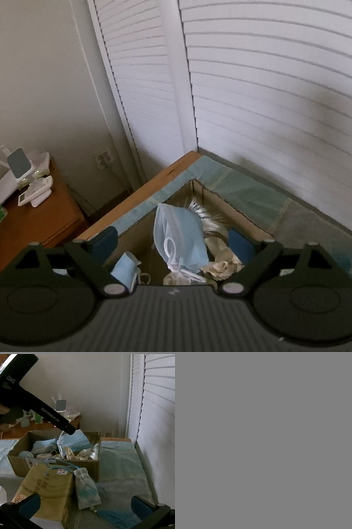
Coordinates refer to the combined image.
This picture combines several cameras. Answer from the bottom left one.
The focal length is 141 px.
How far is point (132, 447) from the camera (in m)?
0.456
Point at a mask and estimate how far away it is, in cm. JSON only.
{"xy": [77, 441], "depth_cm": 35.0}
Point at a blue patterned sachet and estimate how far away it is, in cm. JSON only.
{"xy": [87, 488], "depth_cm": 25.9}
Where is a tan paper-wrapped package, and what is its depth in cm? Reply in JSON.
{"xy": [47, 484], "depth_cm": 23.8}
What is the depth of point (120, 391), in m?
0.871
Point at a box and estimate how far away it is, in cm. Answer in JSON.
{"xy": [57, 463], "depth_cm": 29.9}
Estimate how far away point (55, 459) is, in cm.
29.2
